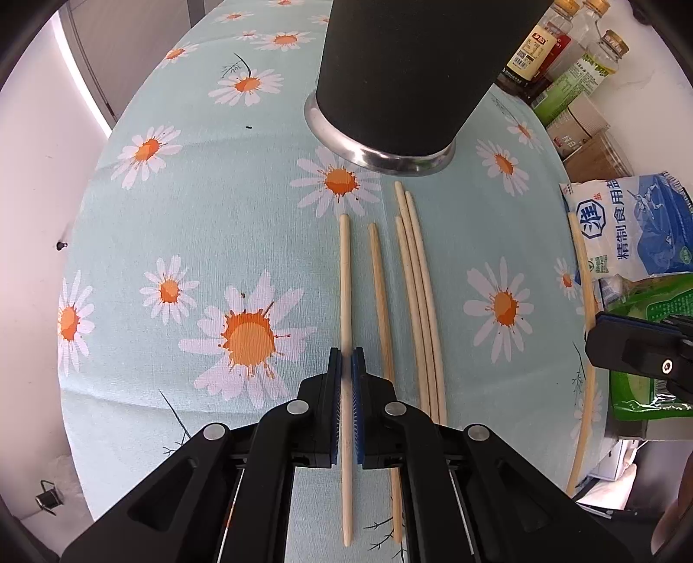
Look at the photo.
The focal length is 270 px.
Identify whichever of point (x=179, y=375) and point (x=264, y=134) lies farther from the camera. Point (x=264, y=134)
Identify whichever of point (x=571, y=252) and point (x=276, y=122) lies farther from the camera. Point (x=571, y=252)
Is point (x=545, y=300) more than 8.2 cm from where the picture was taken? Yep
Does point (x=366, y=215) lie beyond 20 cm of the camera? Nope
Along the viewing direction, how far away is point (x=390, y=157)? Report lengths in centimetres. About 15.6 cm
